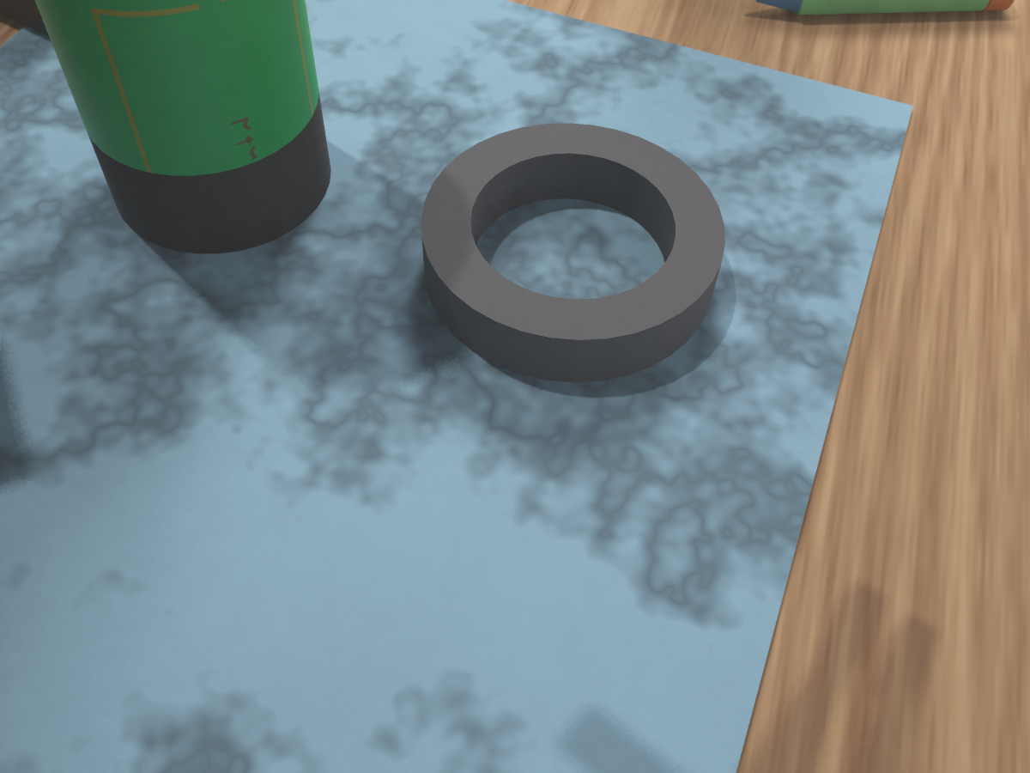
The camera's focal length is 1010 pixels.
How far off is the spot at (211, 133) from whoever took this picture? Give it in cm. 35.0
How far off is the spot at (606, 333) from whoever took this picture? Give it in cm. 34.5
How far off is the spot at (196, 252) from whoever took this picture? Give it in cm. 39.4
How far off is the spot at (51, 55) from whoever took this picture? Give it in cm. 46.5
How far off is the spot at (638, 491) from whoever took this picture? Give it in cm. 33.6
